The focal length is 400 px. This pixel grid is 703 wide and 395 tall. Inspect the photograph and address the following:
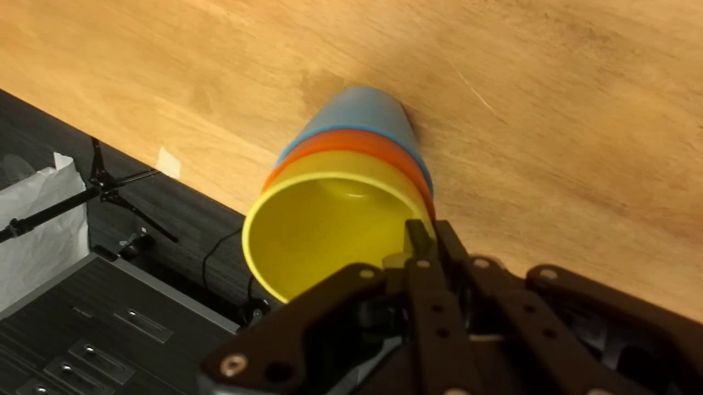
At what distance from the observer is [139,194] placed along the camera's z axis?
4.948 feet

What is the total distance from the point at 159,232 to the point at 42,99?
1.192 m

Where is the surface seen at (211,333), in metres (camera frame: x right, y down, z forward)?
(-0.485, 0.458, 1.381)

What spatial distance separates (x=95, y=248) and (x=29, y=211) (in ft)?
0.788

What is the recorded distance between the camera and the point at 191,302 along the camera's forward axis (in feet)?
4.763

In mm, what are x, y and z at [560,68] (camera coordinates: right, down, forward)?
(109, -69, 211)

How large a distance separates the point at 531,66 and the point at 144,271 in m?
1.571

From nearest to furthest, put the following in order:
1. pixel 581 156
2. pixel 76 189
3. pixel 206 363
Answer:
pixel 206 363 < pixel 581 156 < pixel 76 189

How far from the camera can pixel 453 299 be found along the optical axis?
10.1 centimetres

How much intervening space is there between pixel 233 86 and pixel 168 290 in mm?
1367

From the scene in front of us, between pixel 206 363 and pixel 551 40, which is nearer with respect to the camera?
pixel 206 363

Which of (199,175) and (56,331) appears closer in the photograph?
(199,175)

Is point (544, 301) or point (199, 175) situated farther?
point (199, 175)

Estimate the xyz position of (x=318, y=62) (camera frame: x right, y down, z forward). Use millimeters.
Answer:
(-22, -88, 256)

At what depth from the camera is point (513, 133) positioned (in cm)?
23.5

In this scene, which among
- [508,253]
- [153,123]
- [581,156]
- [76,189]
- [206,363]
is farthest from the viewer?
[76,189]

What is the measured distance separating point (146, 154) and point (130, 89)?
0.056m

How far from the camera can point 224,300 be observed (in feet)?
5.364

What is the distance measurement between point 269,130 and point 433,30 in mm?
134

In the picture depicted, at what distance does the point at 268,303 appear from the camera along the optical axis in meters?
1.555

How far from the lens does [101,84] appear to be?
1.087 feet

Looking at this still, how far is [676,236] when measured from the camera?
0.230 metres

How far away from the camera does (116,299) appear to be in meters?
1.361
